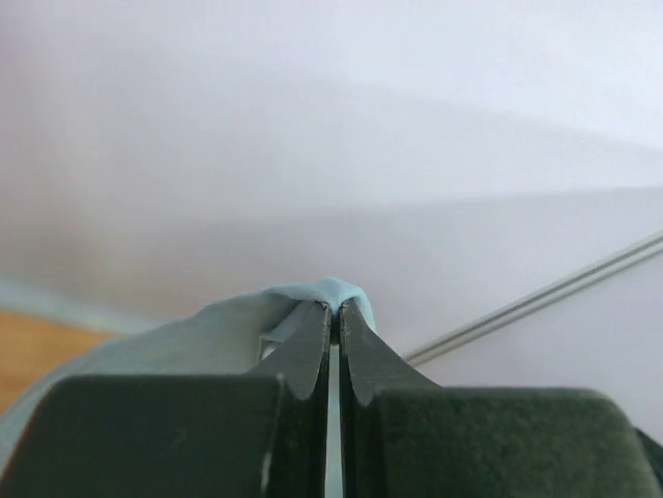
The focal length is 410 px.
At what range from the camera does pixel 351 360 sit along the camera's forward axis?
0.089 m

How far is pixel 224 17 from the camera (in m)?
0.346

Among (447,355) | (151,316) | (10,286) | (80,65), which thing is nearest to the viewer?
(80,65)

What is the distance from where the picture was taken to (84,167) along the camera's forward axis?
43.5 cm

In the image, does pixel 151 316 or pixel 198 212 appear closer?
pixel 198 212

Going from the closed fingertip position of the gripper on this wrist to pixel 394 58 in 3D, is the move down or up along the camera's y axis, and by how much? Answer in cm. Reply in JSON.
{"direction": "up", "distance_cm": 21.2}

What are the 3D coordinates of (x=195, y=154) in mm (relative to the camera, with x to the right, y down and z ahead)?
(-159, -108, 446)

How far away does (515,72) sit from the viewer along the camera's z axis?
43.3 cm

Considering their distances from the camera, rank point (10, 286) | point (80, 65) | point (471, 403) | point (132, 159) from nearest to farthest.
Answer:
point (471, 403) < point (80, 65) < point (132, 159) < point (10, 286)

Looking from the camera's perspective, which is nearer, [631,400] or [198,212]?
[198,212]

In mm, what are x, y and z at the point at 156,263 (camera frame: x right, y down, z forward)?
(-259, 16, 574)

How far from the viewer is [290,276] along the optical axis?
65.0 cm

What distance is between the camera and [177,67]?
37.2 cm

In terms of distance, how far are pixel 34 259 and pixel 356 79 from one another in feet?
1.563

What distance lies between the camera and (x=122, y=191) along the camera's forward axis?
46.9 centimetres

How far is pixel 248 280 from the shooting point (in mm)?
641

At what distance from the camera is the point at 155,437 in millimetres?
31

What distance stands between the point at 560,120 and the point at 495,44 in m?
0.154

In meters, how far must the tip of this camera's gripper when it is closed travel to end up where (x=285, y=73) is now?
0.316

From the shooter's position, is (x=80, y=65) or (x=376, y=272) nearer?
(x=80, y=65)

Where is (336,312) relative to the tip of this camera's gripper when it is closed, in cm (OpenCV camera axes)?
(0.0, -0.1, -1.9)

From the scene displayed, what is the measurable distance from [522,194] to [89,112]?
0.552 metres

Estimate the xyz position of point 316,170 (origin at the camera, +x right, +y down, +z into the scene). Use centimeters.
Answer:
(-2.7, -9.9, 49.3)

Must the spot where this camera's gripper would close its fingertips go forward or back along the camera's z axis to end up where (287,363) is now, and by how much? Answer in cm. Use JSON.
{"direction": "back", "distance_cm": 6.2}

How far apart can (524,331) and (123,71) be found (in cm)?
82.1

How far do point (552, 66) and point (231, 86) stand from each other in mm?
343

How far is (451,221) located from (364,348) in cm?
54.5
